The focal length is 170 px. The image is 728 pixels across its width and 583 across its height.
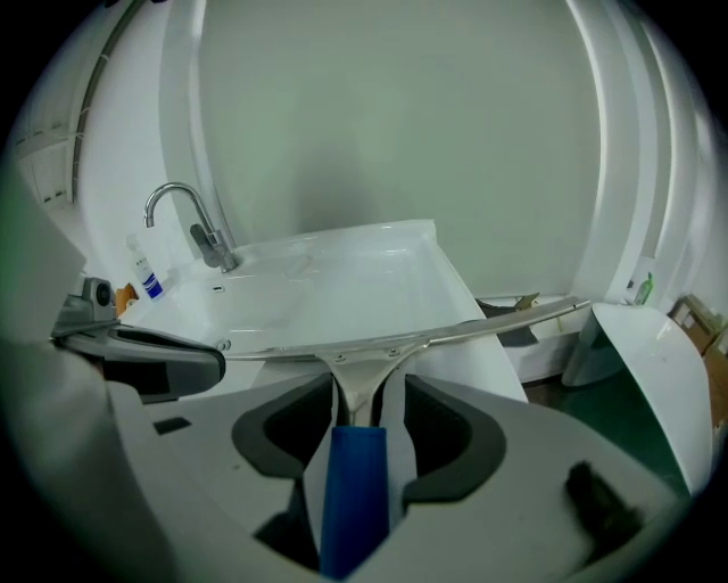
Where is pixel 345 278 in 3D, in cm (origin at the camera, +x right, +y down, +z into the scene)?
(-3.8, -2.2, 30.6)

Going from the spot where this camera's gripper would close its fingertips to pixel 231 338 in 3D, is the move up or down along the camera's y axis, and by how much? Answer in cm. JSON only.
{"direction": "down", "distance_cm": 7.1}

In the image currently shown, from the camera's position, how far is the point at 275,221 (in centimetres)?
57.2

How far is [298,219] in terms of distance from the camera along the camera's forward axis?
559 mm

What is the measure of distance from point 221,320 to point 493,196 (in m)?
0.879

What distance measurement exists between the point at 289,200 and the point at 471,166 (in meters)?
0.596

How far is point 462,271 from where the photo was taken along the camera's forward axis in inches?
23.39

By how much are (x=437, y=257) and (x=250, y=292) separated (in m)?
0.386

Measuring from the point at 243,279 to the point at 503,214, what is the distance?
2.576 ft

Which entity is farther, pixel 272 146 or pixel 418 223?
pixel 272 146

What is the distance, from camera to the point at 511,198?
0.420 metres

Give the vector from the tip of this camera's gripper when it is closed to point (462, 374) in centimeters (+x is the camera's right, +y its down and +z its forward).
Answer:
(8.8, 1.8, 2.0)

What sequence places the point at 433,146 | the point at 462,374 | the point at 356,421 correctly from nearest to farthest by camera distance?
1. the point at 356,421
2. the point at 462,374
3. the point at 433,146

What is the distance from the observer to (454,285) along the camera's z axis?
0.669 feet

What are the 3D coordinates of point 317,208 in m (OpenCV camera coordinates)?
(-0.163, -0.275, 0.534)

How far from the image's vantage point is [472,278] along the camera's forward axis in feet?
1.980

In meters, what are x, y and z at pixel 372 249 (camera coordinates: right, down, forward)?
(0.013, -0.085, 0.354)

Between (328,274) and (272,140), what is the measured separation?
1.720 feet

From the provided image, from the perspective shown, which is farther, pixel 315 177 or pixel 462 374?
pixel 315 177

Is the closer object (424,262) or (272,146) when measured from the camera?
(424,262)

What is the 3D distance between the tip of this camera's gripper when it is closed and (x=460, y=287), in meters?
0.164

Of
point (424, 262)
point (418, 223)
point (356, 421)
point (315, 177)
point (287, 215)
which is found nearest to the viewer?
point (356, 421)

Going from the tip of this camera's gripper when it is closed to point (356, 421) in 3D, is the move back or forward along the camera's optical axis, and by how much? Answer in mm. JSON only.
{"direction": "back", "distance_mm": 30}

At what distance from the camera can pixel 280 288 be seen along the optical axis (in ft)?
1.083

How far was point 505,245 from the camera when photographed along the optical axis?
1.671ft

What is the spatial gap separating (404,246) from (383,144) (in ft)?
1.106

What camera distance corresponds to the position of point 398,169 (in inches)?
17.25
